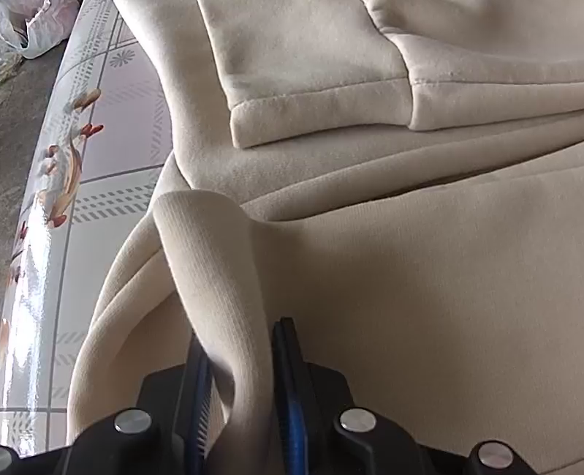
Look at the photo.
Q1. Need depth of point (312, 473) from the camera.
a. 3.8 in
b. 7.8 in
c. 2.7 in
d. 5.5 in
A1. c

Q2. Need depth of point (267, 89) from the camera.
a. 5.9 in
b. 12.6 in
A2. a

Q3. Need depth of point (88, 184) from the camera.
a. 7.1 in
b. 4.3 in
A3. a

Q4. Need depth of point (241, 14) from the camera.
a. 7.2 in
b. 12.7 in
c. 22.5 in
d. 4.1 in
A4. a

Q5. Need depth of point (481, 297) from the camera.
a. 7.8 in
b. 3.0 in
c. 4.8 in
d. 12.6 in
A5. c

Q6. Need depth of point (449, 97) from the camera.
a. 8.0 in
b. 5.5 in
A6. b

